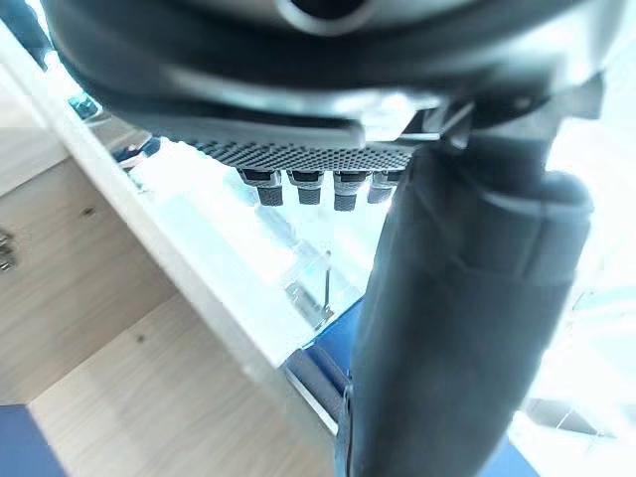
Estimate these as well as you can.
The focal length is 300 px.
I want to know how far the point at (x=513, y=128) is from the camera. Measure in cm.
4.6 cm
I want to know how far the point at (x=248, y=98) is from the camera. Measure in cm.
4.7 cm
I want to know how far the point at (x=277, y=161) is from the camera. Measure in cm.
8.0 cm
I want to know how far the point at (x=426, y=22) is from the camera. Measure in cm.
3.8 cm
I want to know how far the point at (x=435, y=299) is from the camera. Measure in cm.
5.5 cm
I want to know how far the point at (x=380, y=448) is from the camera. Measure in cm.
6.5 cm
